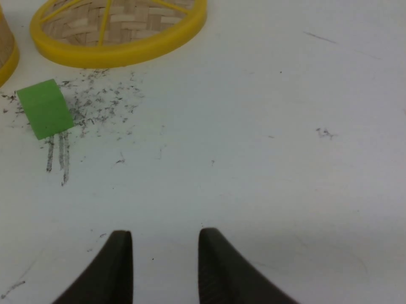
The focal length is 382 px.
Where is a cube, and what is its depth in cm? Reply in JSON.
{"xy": [45, 109], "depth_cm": 32.5}
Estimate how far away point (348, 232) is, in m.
0.23
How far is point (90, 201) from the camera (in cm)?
28.1
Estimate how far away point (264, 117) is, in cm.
32.1
